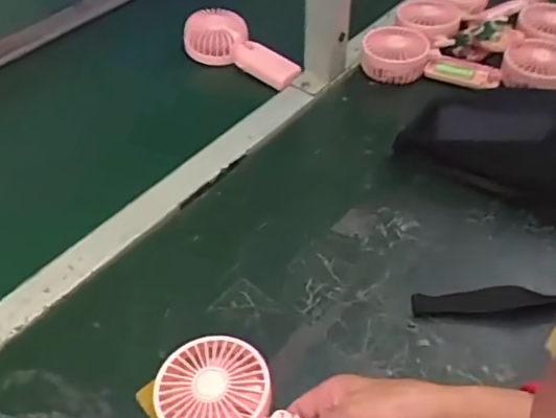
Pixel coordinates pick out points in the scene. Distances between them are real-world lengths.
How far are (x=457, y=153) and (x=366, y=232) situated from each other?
0.135 metres

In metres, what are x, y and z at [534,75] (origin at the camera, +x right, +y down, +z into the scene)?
(0.310, -0.161, 0.715)

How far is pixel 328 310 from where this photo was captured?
54.3 centimetres

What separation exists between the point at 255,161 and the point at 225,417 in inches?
12.44

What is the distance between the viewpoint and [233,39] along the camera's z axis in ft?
2.622

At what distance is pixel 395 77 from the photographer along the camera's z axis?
30.04 inches

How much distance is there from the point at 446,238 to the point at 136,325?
314 mm

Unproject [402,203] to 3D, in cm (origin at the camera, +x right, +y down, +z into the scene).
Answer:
(13.4, -0.6, 63.5)

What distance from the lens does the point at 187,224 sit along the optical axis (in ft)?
2.012

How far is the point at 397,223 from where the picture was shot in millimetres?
612

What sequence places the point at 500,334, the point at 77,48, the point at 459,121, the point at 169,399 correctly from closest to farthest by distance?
the point at 169,399
the point at 500,334
the point at 459,121
the point at 77,48

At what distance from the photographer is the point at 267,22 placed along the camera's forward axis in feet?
4.534

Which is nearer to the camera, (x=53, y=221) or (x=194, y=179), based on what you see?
(x=194, y=179)

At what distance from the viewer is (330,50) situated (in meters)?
0.764

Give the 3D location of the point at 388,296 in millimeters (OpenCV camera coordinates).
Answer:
(102, 81, 550)

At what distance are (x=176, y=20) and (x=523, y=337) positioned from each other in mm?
789

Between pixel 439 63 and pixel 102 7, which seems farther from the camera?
pixel 102 7

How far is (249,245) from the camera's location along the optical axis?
59.9 cm

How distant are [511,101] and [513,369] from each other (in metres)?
0.289

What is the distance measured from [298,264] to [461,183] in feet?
0.664

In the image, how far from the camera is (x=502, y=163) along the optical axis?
62.6 centimetres

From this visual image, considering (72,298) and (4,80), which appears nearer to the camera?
(72,298)

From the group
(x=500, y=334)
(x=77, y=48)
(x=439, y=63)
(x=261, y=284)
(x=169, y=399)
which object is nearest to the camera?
(x=169, y=399)
